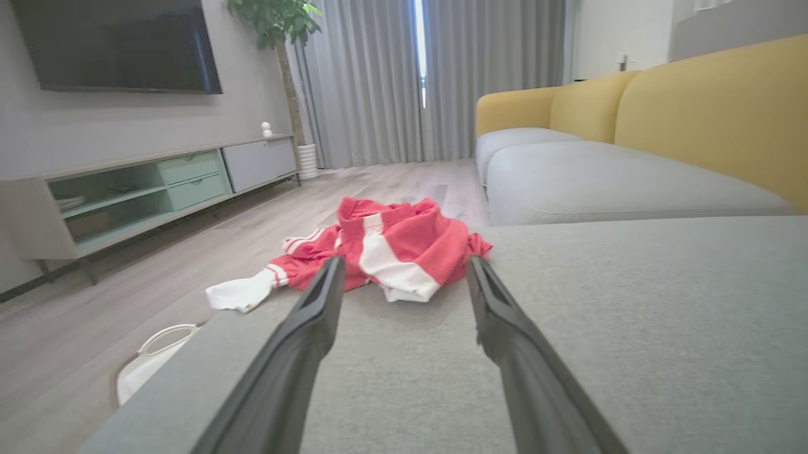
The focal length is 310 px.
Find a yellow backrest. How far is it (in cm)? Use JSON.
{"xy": [714, 108], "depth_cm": 86.4}
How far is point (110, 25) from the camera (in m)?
1.603
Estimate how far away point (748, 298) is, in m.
0.254
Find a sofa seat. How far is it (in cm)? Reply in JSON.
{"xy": [562, 181], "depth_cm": 78.6}
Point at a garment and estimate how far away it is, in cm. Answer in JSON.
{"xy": [405, 246], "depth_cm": 31.5}
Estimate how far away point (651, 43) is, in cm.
164.9
